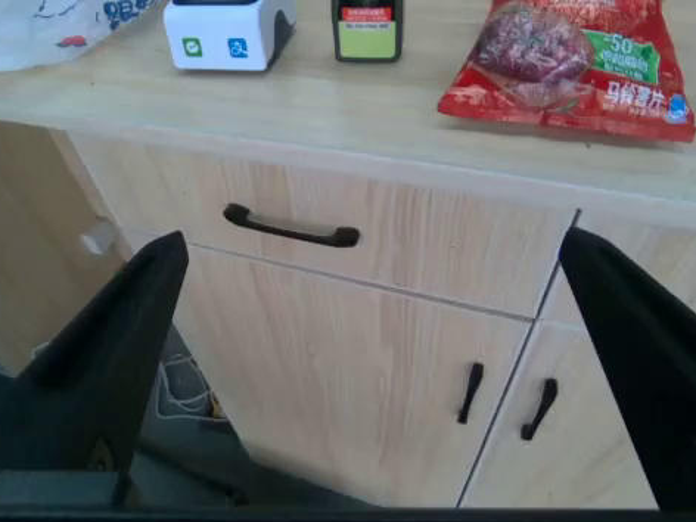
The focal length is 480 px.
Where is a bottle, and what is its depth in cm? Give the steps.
Pixel: (367, 27)
Opposite edges: (333, 31), (400, 31)
Size in pixels = 400 − 333 = 67 px
True size ≈ 5.9 cm
Distance = focal length × true size / size in pixels = 480 × 5.9 / 67 = 42.3 cm
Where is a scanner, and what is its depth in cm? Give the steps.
Pixel: (229, 30)
Opposite edges: (167, 36), (291, 36)
Size in pixels = 291 − 167 = 124 px
True size ≈ 11.8 cm
Distance = focal length × true size / size in pixels = 480 × 11.8 / 124 = 45.7 cm
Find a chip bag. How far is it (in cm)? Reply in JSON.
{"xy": [565, 62], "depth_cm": 32.8}
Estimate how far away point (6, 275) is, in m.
1.206
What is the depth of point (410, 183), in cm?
33.1
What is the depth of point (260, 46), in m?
0.426
